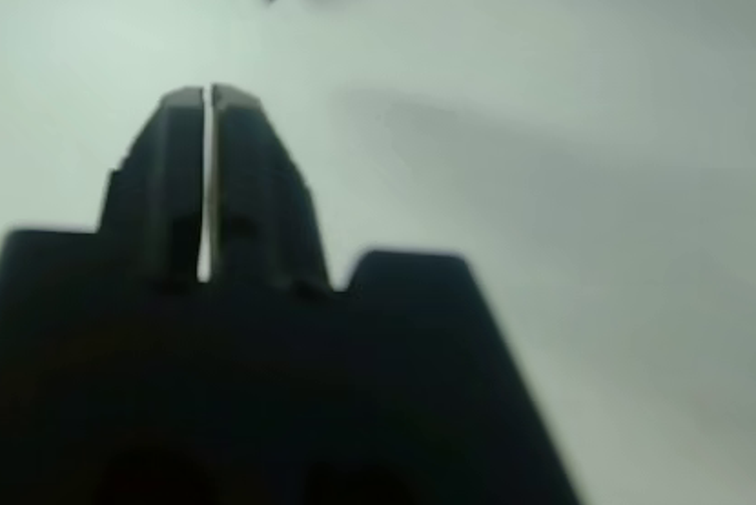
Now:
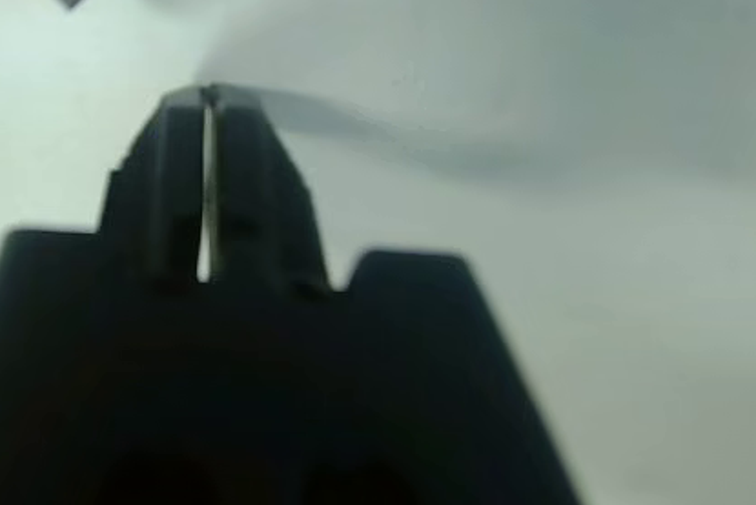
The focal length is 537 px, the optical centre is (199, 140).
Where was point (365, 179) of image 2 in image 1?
[465, 128]
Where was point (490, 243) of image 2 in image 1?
[564, 182]
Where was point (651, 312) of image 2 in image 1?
[702, 247]
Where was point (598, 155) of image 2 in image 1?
[647, 112]
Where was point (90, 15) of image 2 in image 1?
[273, 7]
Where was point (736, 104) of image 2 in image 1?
[754, 73]
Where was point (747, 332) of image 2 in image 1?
out of view
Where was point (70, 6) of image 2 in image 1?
out of view
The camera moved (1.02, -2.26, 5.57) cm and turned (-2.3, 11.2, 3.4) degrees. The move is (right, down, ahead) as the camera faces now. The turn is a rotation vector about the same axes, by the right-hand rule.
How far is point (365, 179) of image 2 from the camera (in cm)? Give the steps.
Same point in image 1: (465, 128)
Lens distortion: small
Corrected for the turn = (465, 128) rotated by (2.3, -11.2, -3.4) degrees = (343, 96)
Shift in y = 96 − 179 = -83 px
Pixels from centre = 96 − 140 = -44 px
Depth = (focal length × move down − pixels from centre × move ahead) / shift = (537 × (-2.26) − (-44) × 5.57) / (-83) = (-1213.62 − (-245.08)) / (-83) = -968.54 / (-83) = 11.7 cm
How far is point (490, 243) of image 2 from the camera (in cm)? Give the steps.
Same point in image 1: (564, 182)
Lens distortion: small
Corrected for the turn = (564, 182) rotated by (2.3, -11.2, -3.4) degrees = (428, 141)
Shift in y = 141 − 243 = -102 px
Pixels from centre = 141 − 140 = 1 px
Depth = (focal length × move down − pixels from centre × move ahead) / shift = (537 × (-2.26) − 1 × 5.57) / (-102) = (-1213.62 − 5.57) / (-102) = -1219.19 / (-102) = 12.0 cm
